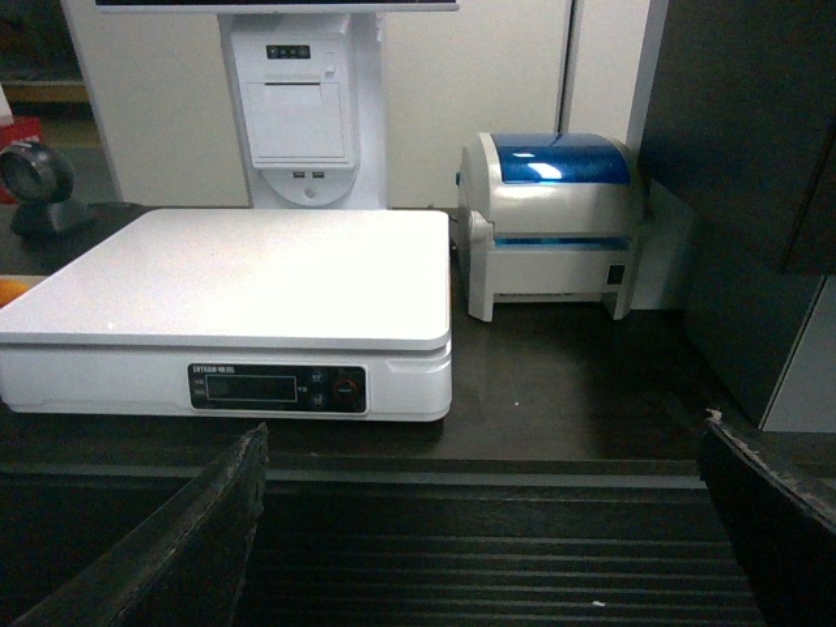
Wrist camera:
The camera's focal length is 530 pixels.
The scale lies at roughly fifteen inches from the camera.
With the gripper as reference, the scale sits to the left.
